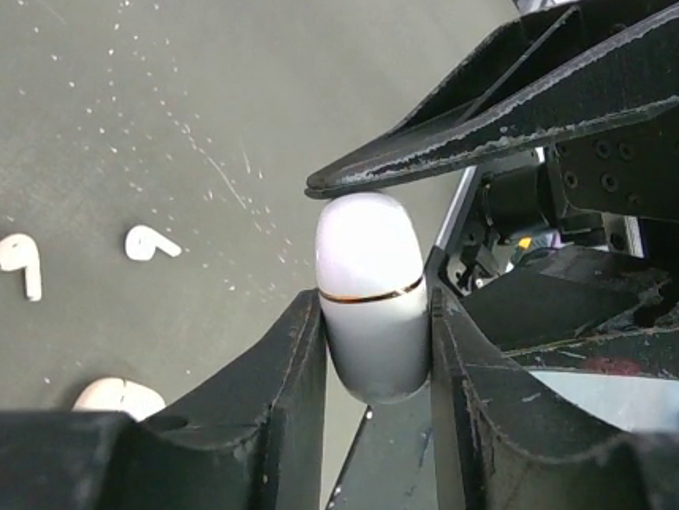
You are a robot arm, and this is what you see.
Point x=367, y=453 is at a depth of 42.9 cm.
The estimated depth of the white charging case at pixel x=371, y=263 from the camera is 12.2 cm.
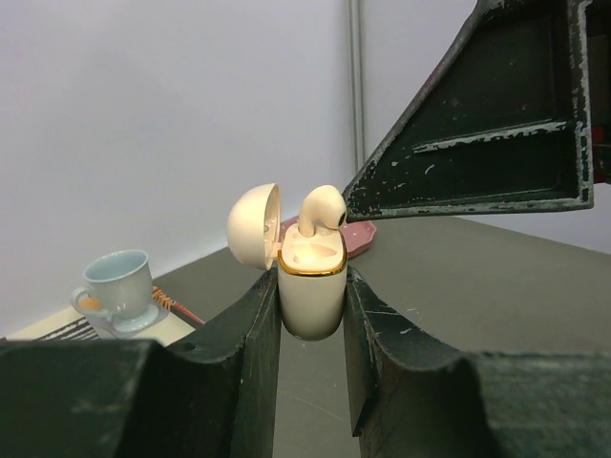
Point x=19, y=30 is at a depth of 48.8 cm.
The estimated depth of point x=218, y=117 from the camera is 71.0 cm.
